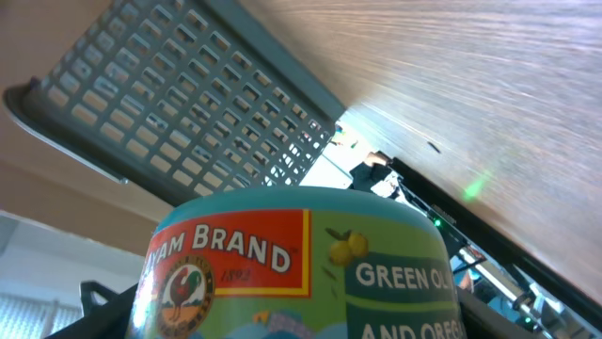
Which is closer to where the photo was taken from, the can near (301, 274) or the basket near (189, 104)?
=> The can.
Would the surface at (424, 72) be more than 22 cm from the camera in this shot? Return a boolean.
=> False
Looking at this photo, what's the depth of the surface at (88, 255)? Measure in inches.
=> Approx. 95.4 in.
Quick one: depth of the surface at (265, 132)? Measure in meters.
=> Approx. 0.448 m.
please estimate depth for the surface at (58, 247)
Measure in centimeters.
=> Approx. 234.8 cm.
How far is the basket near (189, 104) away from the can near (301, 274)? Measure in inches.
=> Approx. 15.9 in.
